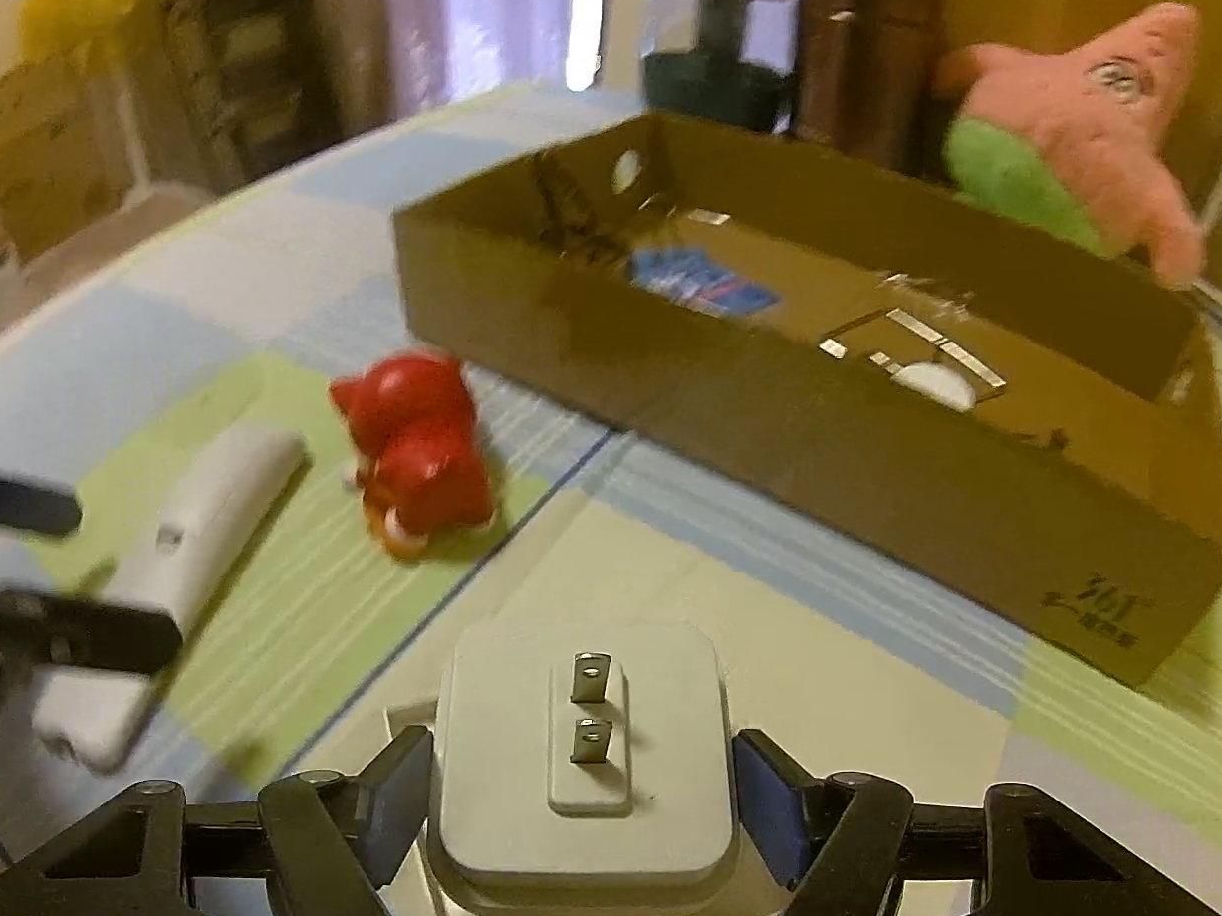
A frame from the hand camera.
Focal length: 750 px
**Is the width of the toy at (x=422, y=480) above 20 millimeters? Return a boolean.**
true

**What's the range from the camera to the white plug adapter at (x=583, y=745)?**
roughly 117 millimeters

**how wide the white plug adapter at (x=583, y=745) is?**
roughly 49 millimeters

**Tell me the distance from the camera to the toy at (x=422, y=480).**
roughly 226 millimeters

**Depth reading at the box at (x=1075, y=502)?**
roughly 180 millimeters

